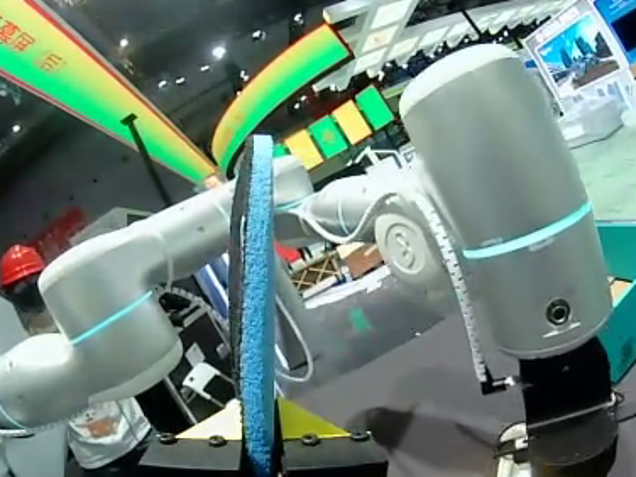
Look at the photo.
(1) Which has the larger distance to the camera, the point at x=71, y=71 or the point at x=54, y=148?
Solution: the point at x=54, y=148
(2) Give me the range from the camera to the point at x=413, y=364.
Solution: 0.88 meters
(3) I'd like the distance from the camera to the point at x=430, y=418.
Solution: 0.62 meters
(4) Please report the distance between the lens and the point at x=313, y=24.
Solution: 6.81 meters
(5) depth of the point at x=213, y=22
Solution: 5.62 meters
(6) need distance the point at x=413, y=364 to the point at x=71, y=71
Solution: 6.46 meters
(7) the depth at the point at x=71, y=191?
Solution: 6.33 meters
